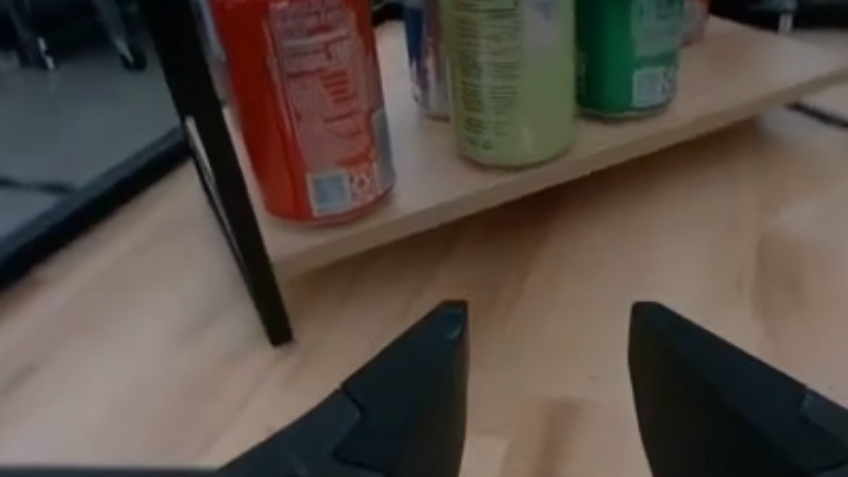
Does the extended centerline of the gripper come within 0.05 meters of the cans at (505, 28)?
yes

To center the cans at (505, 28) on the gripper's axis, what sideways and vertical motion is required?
0.2 inches left, 1.1 inches up

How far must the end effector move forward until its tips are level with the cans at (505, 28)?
8.9 inches

